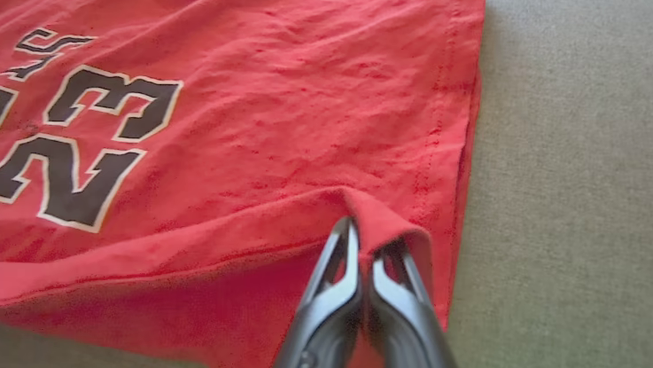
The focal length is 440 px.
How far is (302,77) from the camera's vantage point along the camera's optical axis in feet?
0.707

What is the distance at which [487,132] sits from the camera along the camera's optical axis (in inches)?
7.81

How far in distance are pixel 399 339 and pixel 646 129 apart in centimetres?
17.9

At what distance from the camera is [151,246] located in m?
0.160

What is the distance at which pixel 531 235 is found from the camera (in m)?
0.169

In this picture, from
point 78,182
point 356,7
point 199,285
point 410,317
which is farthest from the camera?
point 356,7

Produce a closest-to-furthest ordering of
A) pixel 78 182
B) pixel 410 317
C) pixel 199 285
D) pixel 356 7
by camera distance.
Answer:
pixel 410 317 → pixel 199 285 → pixel 78 182 → pixel 356 7

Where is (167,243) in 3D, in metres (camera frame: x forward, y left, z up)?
(0.159, 0.055, -0.020)

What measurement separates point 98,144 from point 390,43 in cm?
15.0

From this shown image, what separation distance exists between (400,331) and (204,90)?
0.569ft

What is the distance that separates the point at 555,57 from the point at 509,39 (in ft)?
0.087

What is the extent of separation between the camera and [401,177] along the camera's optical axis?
0.569ft

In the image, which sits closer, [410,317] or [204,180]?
[410,317]

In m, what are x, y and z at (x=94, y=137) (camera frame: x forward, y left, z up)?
(0.215, 0.110, 0.022)

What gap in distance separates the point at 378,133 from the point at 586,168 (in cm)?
9.0

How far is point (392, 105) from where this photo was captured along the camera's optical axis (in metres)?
0.203

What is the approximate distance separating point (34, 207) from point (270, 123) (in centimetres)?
10.8

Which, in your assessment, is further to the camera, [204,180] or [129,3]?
[129,3]

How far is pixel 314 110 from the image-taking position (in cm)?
19.9

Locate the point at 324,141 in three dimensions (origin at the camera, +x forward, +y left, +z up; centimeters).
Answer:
(18.8, 0.0, 1.8)

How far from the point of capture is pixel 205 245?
155 millimetres

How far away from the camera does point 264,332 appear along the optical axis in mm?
158

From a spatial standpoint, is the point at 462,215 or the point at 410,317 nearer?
the point at 410,317
